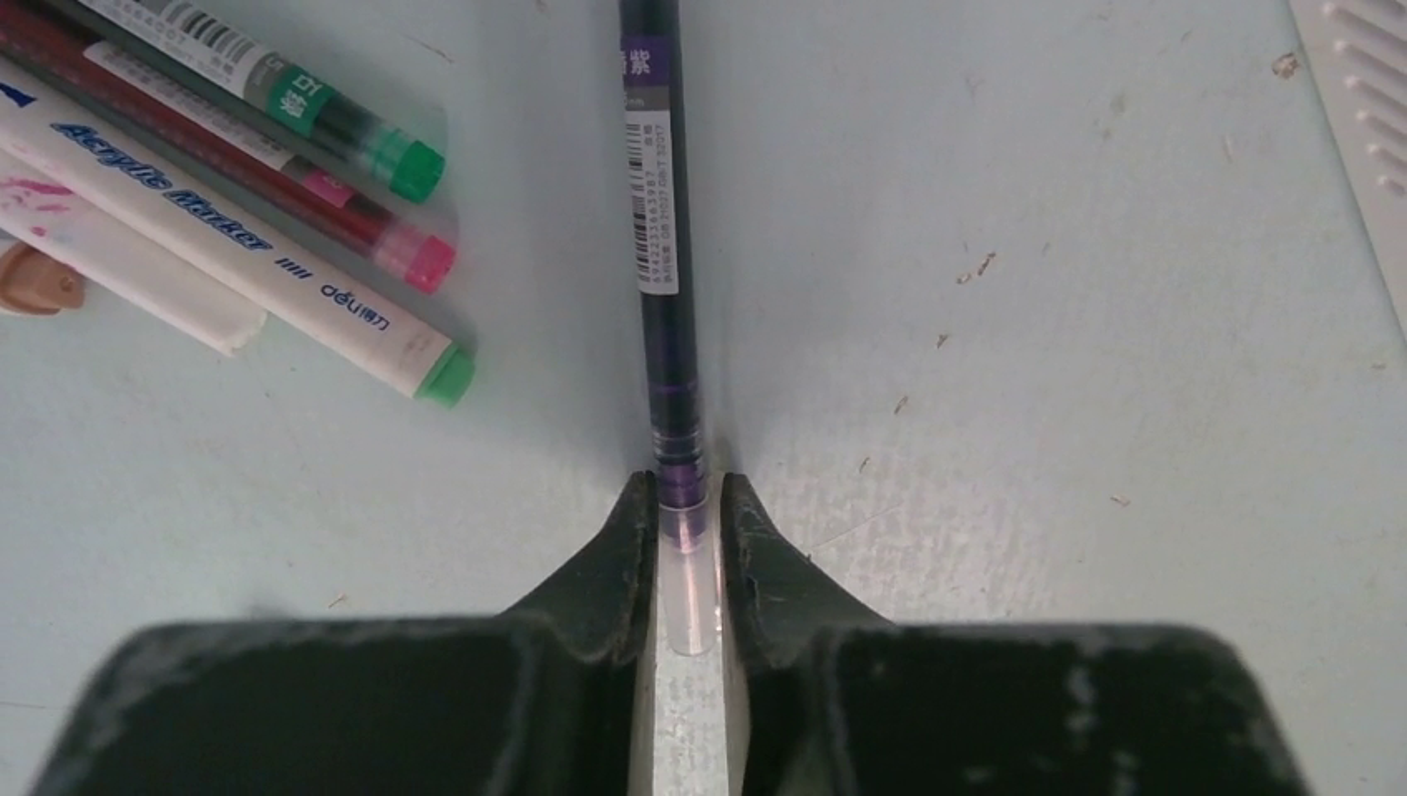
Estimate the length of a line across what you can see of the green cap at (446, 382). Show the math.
Physical span ≈ 1.0 cm
Edge pixels: (433, 400), (467, 355)
Apparent span = sqrt((467 - 433)^2 + (400 - 355)^2) = 56 px
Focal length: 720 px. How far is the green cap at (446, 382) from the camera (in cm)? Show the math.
Distance = focal length * physical span / apparent span = 720 * 1.0 / 56 = 12.9 cm
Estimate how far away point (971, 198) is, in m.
0.126
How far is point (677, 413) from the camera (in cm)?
13.2
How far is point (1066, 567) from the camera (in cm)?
16.4
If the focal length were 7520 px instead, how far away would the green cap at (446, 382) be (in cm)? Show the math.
Distance = focal length * physical span / apparent span = 7520 * 1.0 / 56 = 134.3 cm
